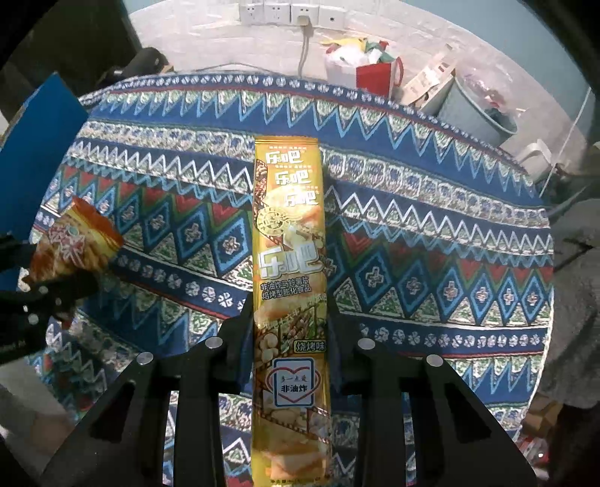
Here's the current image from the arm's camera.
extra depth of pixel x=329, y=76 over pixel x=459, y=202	32.6 cm
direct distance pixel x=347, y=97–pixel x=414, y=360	21.6 cm
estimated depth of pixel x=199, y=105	19.7 cm
